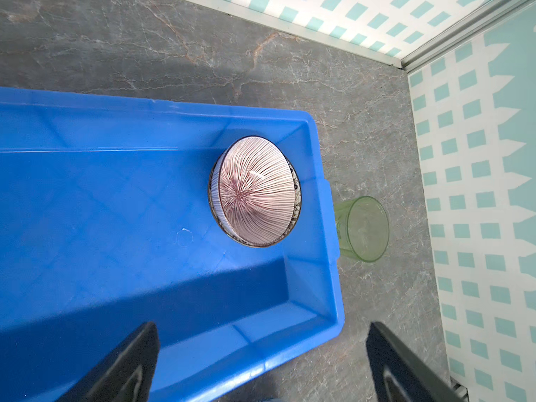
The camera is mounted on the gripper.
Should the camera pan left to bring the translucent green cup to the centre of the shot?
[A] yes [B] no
[B] no
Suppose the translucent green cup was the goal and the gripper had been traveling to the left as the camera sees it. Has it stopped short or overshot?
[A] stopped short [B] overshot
[B] overshot
